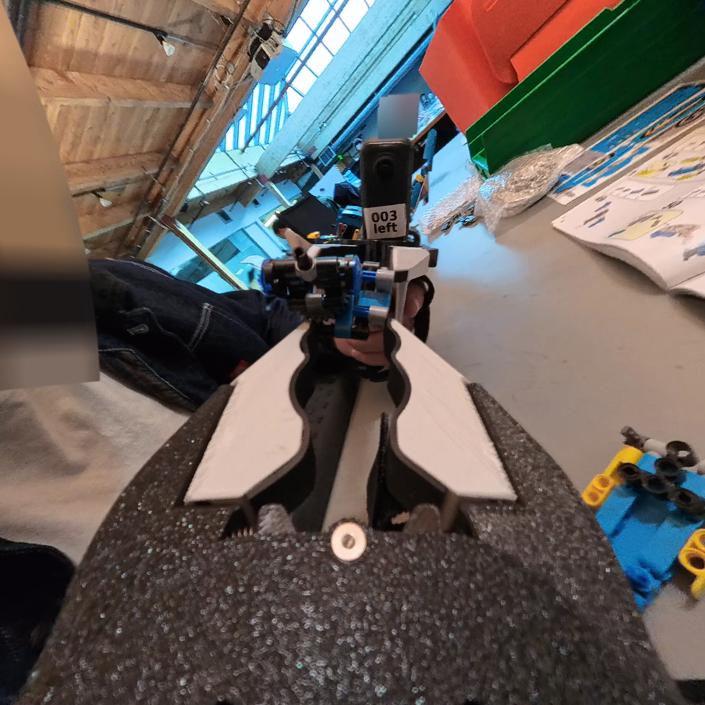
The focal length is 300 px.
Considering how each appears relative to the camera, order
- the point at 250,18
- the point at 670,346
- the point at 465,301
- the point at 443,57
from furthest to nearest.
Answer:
1. the point at 250,18
2. the point at 443,57
3. the point at 465,301
4. the point at 670,346

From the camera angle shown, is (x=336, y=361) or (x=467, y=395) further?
(x=336, y=361)

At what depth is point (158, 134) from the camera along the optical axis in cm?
435.7

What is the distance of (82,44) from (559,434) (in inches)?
188.54

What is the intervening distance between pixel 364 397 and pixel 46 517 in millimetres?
296

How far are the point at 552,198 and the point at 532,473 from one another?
17.20 inches

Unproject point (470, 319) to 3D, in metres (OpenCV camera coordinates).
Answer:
(0.125, -0.035, 0.311)

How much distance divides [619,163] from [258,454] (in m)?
0.468

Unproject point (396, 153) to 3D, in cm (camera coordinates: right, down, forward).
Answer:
(3.6, -16.5, 24.4)

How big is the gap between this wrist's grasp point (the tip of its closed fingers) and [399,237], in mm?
177

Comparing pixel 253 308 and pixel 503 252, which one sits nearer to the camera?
pixel 503 252

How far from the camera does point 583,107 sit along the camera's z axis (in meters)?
0.406

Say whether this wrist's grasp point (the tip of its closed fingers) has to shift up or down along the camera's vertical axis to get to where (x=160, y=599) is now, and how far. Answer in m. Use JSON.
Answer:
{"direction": "down", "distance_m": 0.052}

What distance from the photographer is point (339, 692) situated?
37 mm

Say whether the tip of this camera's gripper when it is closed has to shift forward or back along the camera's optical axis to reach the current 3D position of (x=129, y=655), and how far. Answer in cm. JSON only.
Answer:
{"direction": "back", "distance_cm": 11.2}

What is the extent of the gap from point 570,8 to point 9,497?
3.207 ft

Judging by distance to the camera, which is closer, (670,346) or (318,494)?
(670,346)

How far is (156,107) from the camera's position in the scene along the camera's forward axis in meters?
3.933

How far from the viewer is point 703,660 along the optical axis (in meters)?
0.093

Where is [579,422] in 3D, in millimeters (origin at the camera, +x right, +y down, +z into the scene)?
(129, 40, 167)

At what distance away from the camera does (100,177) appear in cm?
392.6

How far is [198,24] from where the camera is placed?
139.65 inches

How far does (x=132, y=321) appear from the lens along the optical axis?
1.205 feet

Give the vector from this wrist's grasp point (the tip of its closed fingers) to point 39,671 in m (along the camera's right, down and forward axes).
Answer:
(-0.043, 0.060, -0.111)

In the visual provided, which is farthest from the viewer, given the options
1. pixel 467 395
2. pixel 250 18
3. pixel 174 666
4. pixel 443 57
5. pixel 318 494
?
pixel 250 18

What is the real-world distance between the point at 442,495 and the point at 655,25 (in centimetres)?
61.1

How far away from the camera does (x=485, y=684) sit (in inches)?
1.48
